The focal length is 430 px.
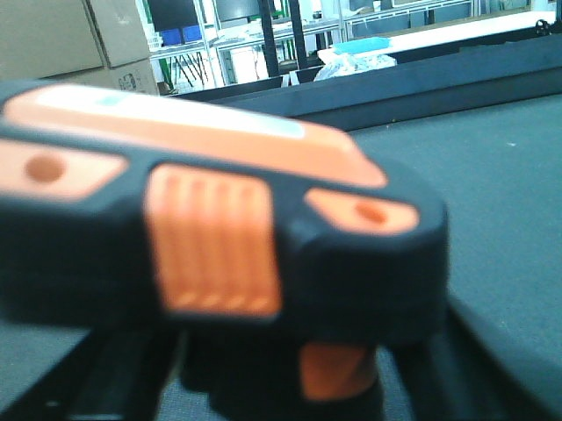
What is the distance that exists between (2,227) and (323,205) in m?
0.044

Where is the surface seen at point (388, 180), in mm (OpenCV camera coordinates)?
(20, -3, 79)

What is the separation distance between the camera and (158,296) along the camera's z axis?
6.5 centimetres

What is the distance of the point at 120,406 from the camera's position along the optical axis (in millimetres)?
77

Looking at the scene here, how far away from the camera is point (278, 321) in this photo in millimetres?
67

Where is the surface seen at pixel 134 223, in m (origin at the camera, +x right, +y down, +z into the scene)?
(-0.020, 0.003, 0.060)

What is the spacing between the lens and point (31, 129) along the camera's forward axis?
68 millimetres

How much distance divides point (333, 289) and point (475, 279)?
0.282 m

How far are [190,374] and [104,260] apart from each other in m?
0.045

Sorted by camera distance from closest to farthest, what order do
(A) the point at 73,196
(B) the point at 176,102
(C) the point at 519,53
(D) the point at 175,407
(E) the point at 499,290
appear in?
(A) the point at 73,196 < (B) the point at 176,102 < (D) the point at 175,407 < (E) the point at 499,290 < (C) the point at 519,53

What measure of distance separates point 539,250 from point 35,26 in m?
0.734

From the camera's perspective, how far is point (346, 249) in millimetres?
62

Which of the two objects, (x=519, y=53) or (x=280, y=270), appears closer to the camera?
(x=280, y=270)

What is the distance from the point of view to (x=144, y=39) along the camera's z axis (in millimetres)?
909

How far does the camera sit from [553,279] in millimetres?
296

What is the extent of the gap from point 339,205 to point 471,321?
0.039m

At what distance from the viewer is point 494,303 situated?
0.939ft

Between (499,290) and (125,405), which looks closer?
(125,405)

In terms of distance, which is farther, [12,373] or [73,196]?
[12,373]

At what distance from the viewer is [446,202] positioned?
1.383 ft

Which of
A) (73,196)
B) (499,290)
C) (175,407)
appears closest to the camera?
(73,196)

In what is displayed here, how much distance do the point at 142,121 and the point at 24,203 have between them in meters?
0.024

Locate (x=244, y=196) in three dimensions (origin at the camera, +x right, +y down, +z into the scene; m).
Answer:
(-0.006, 0.000, 0.066)
